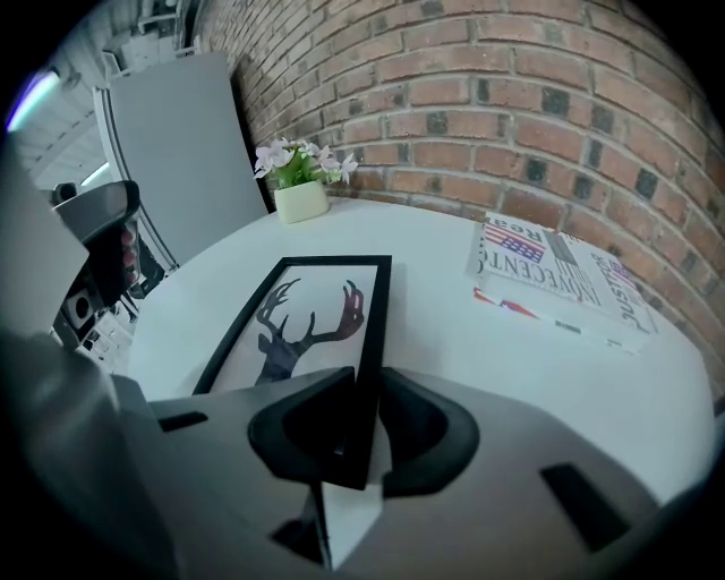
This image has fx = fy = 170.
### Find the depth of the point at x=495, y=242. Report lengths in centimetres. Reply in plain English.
The camera is separated from the point at x=495, y=242 by 16.4 cm.

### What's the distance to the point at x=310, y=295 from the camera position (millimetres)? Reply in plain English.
Along the camera's viewing axis, the point at x=310, y=295 is 179 mm out.

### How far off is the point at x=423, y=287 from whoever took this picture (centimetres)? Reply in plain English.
The z-distance from the camera to the point at x=423, y=287 is 18.0 cm.

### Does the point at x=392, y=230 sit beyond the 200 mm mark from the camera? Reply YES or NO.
YES

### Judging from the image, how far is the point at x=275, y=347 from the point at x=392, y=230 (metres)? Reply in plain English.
The distance of the point at x=275, y=347 from the point at x=392, y=230 is about 0.241 m.

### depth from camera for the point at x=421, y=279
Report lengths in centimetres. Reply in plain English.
From the lens, the point at x=421, y=279 is about 18.9 cm away.

